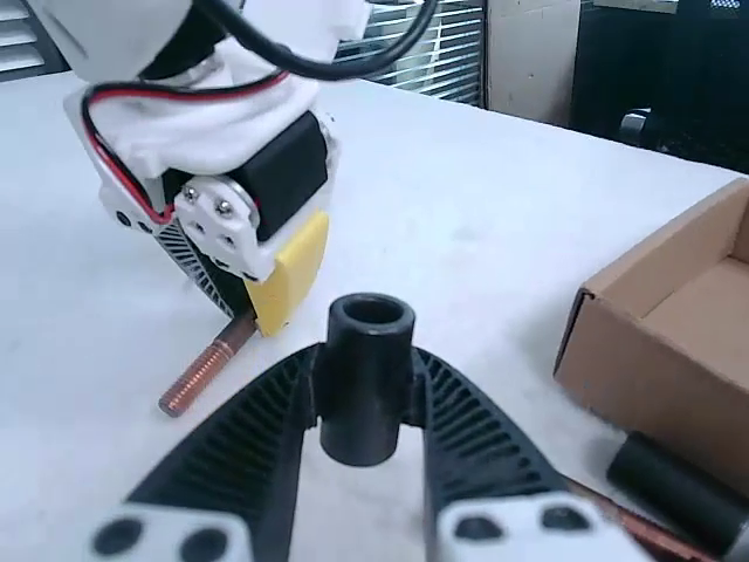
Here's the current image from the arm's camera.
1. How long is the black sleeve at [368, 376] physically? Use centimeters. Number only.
4.2
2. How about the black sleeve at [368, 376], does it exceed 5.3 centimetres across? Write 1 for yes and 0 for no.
0
